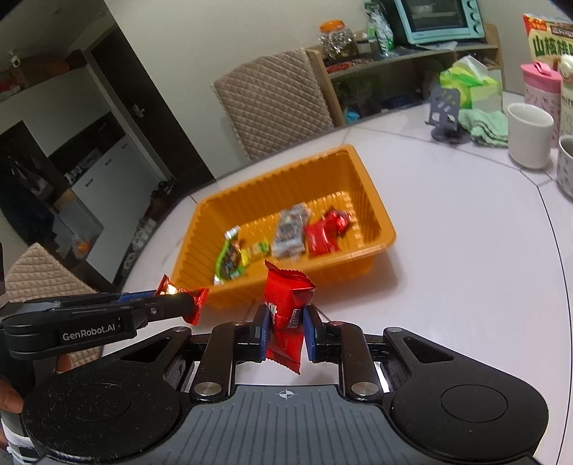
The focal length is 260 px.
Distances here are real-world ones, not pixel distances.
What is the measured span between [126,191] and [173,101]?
5.220ft

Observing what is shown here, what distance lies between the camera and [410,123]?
0.491 m

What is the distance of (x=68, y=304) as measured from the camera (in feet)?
0.508

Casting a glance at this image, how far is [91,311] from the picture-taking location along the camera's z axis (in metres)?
0.119

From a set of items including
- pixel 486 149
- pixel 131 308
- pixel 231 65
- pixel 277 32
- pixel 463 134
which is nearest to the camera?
pixel 131 308

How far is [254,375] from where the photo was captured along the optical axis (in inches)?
10.59

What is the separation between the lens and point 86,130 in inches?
77.10

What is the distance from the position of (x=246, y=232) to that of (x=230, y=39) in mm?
1143

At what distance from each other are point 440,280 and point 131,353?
283 millimetres

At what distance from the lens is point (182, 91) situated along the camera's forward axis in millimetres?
1155

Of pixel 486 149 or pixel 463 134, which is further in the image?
pixel 463 134

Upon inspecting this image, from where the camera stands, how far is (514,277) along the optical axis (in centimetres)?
21.0

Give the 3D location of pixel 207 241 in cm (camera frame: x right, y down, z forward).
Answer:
(-12.5, -1.0, 41.3)

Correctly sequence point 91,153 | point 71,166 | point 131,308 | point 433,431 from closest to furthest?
point 433,431 → point 131,308 → point 71,166 → point 91,153

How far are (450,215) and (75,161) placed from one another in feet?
9.157

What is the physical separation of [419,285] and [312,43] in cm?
128.4

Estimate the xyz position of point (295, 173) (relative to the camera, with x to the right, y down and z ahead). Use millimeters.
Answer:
(14, -114, 401)

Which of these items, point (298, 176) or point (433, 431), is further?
point (298, 176)

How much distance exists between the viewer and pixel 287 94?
1021 millimetres

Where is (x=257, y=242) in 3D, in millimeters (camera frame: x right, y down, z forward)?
(-42, -8, 391)

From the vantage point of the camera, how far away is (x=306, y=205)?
0.423 m

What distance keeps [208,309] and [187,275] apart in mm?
57

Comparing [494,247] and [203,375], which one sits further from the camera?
[494,247]
